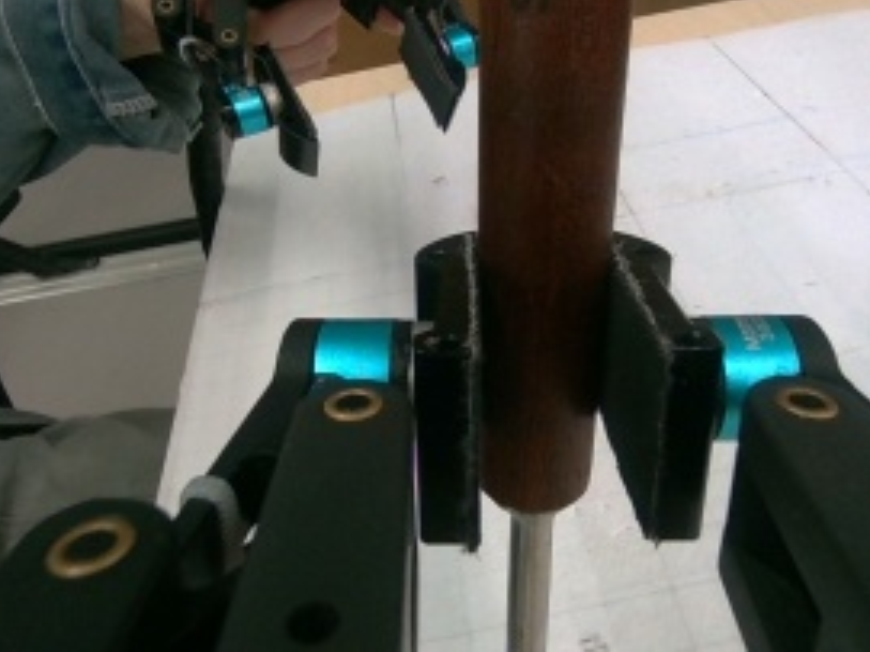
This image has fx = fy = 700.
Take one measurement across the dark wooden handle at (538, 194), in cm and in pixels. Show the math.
Physical span ≈ 1.7 cm
Endpoints: (480, 190), (614, 200)
Span in the image = sqrt((614 - 480)^2 + (200 - 190)^2) = 134 px
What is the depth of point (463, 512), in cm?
7.9
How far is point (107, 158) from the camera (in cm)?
184.4
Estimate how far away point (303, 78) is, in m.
0.324
